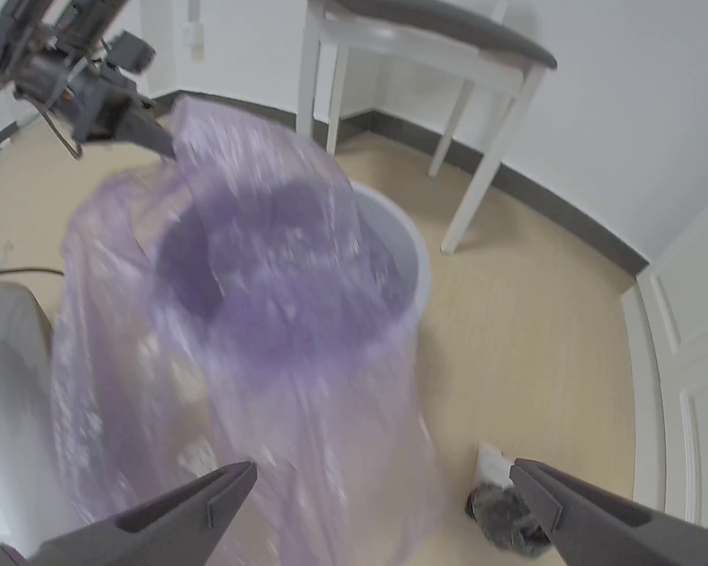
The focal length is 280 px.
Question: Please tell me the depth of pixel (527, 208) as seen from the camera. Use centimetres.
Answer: 87.2 cm

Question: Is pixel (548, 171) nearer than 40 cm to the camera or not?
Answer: nope

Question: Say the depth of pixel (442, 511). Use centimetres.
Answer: 27.7 cm

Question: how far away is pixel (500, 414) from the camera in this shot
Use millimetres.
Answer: 380 mm

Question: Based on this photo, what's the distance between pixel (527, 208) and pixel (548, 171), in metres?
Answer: 0.149 m

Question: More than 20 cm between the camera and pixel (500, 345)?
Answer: yep

